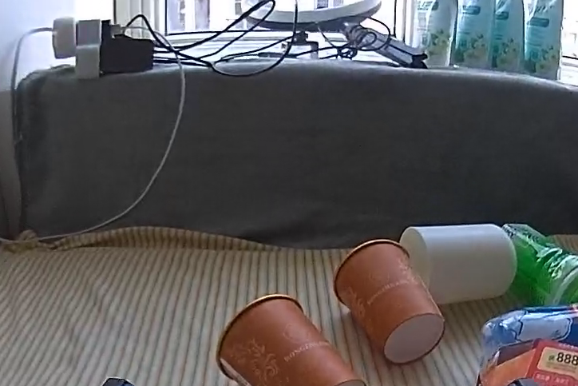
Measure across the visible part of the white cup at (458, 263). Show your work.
Physical span ≈ 7.0 cm
Opposite edges: (457, 225), (460, 303)
Span in the image = √((460 − 457)² + (303 − 225)²) = 78 px
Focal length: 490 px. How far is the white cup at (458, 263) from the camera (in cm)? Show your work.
Distance from the camera = focal length × physical span / span in the image = 490 × 7.0 / 78 = 44.0 cm
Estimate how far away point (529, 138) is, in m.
0.58
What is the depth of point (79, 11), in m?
0.90
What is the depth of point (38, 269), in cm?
47.6
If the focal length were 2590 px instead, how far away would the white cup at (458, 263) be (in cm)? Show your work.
Distance from the camera = focal length × physical span / span in the image = 2590 × 7.0 / 78 = 232.4 cm
